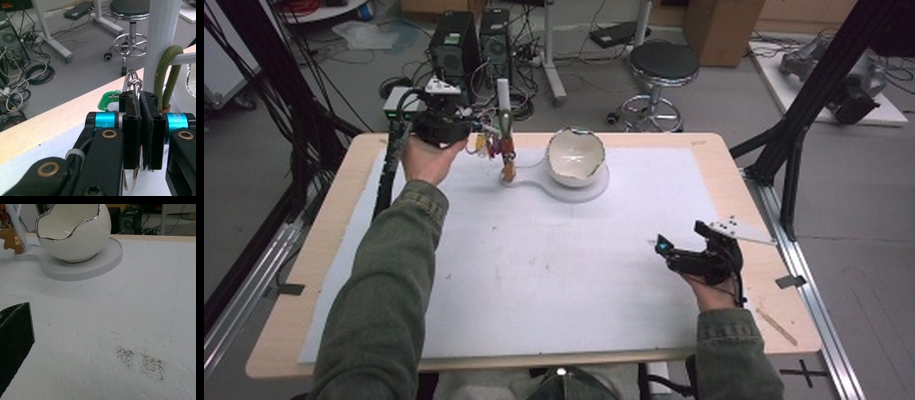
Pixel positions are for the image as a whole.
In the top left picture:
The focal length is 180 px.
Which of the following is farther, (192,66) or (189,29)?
(189,29)

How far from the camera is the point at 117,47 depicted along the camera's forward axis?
5.033ft

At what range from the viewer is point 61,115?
37.5cm

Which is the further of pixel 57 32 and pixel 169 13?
pixel 57 32

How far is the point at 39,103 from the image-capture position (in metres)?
1.289

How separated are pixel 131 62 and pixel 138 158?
1.427 m

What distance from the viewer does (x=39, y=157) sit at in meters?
0.303

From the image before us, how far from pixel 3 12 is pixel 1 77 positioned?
0.523m

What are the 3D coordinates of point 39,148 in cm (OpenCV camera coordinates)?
(-9.7, 8.5, 31.4)

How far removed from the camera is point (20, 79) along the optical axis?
144.0cm

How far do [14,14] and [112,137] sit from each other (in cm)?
259.7

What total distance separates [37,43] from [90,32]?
0.528 metres

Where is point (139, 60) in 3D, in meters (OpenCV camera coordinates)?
(0.346, -0.311, 1.451)

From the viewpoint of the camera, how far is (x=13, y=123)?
1.177 meters

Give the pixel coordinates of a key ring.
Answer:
[133,83]

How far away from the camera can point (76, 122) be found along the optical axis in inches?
14.06

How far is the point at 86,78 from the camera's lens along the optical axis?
54.84 inches
